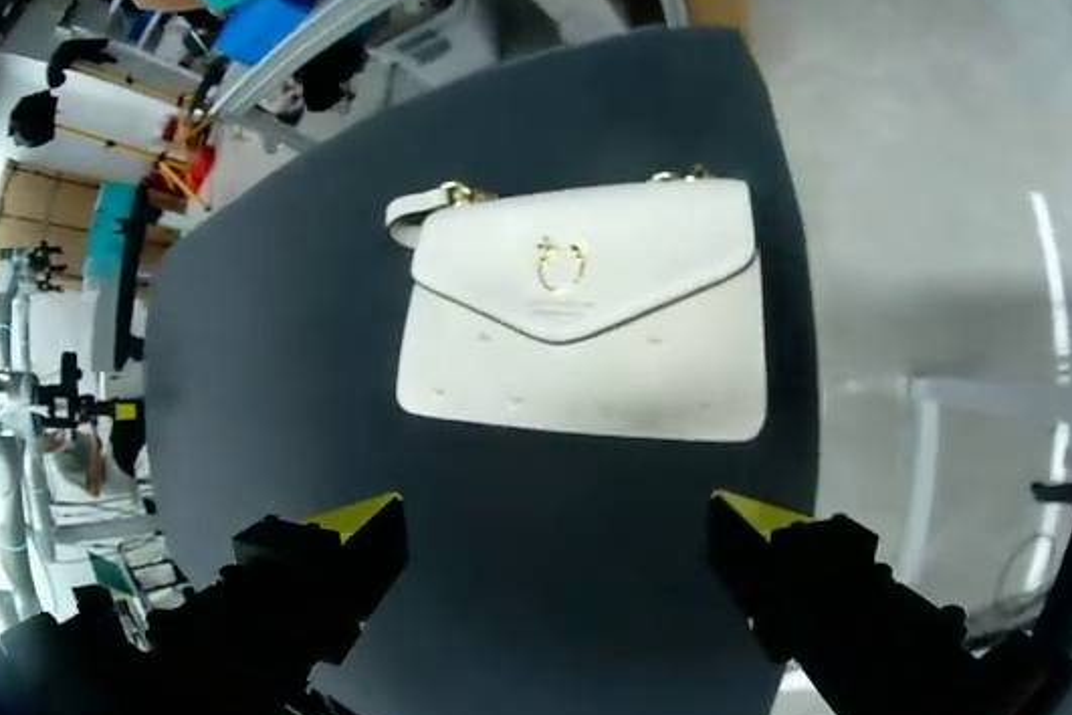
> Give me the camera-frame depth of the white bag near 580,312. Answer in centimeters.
Estimated at 20.2 centimeters.
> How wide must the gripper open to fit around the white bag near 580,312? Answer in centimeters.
Close to 12.3 centimeters.
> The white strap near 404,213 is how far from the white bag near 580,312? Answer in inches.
Straight line: 5.9 inches.
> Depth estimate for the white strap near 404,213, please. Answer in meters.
Its depth is about 0.268 meters.
